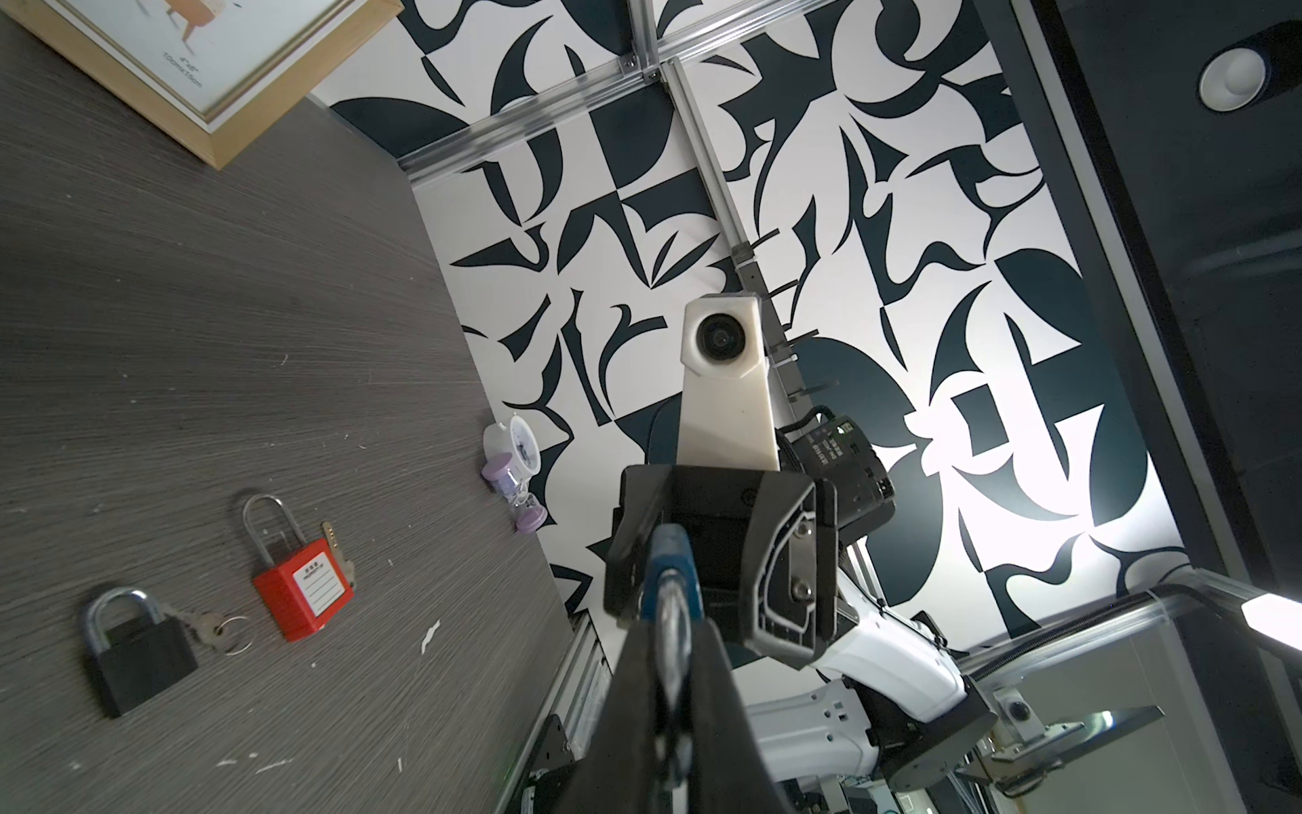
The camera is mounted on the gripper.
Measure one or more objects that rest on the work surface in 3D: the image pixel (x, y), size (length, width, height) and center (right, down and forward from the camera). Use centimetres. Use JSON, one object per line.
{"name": "red padlock", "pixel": [302, 593], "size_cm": [8.5, 3.4, 2.0], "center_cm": [-23.4, 9.2, 30.5]}

